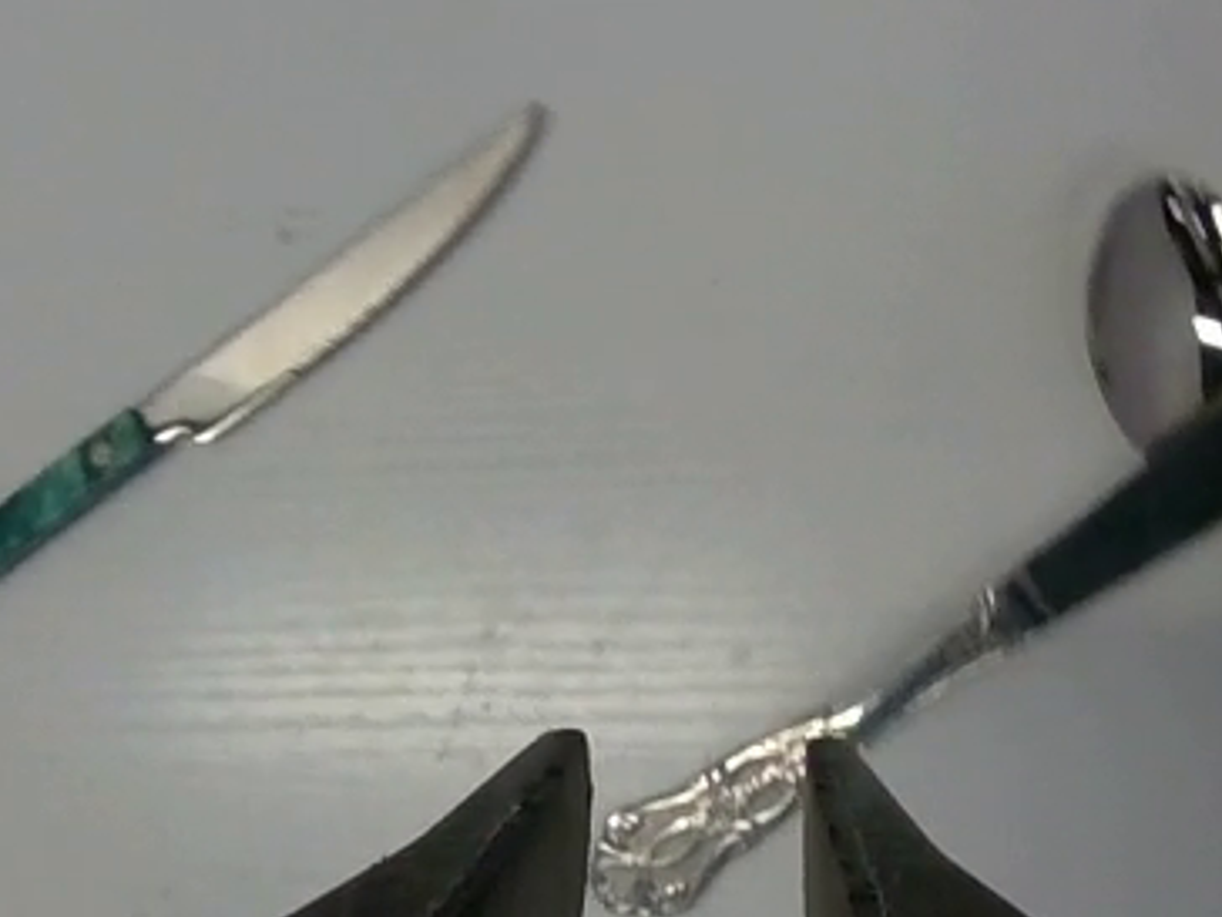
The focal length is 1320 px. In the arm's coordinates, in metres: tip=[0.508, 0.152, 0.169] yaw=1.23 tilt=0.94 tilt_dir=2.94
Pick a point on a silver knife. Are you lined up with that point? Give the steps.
Silver knife: pixel (357, 287)
Spot straight below the gripper: (841, 720)
Offset right in the image ≈ -0.111 m
Offset up in the image ≈ 0.100 m
Image right, in the arm's axes = (cos(yaw), sin(yaw)) = (cos(1.23), sin(1.23)) = (0.334, 0.942)
Image up, in the arm's axes = (-sin(yaw), cos(yaw)) = (-0.942, 0.334)
Move = offset right * image right + offset up * image up = -0.111 * (0.334, 0.942) + 0.100 * (-0.942, 0.334) = (-0.131, -0.071) m
Target = tip + move = (0.508, 0.152) + (-0.131, -0.071) = (0.377, 0.081) m
Distance to move = sqrt((-0.131)^2 + (-0.071)^2) = 0.149 m
Lined up (within 0.02 m)? 0.149 >= 0.02, so no
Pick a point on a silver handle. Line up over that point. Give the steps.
Silver handle: pixel (663, 844)
Spot straight below the gripper: (841, 720)
Offset right in the image ≈ -0.040 m
Offset up in the image ≈ -0.028 m
Image right, in the arm's axes = (cos(yaw), sin(yaw)) = (cos(1.23), sin(1.23)) = (0.334, 0.942)
Image up, in the arm's axes = (-sin(yaw), cos(yaw)) = (-0.942, 0.334)
Move = offset right * image right + offset up * image up = -0.040 * (0.334, 0.942) + (-0.028) * (-0.942, 0.334) = (0.013, -0.047) m
Target = tip + move = (0.508, 0.152) + (0.013, -0.047) = (0.521, 0.105) m
Distance to move = sqrt(0.013^2 + (-0.047)^2) = 0.049 m
Lined up already (within 0.02 m)? 0.049 >= 0.02, so no
